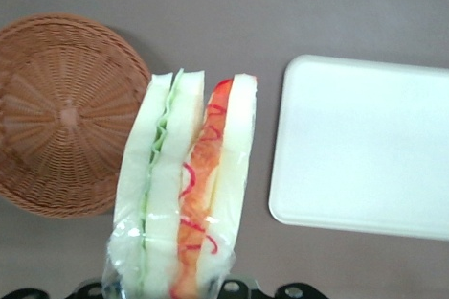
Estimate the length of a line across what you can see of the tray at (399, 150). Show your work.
Physical span ≈ 27.2 cm
Edge pixels: (389, 234), (406, 65)
Apparent span = √((406 - 389)² + (234 - 65)²) = 170 px
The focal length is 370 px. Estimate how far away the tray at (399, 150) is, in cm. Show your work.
Depth = focal length × physical span / apparent span = 370 × 27.2 / 170 = 59.2 cm
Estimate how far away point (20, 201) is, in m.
0.551
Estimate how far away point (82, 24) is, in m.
0.515
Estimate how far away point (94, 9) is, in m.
0.560
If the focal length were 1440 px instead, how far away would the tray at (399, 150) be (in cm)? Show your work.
Depth = focal length × physical span / apparent span = 1440 × 27.2 / 170 = 230.4 cm
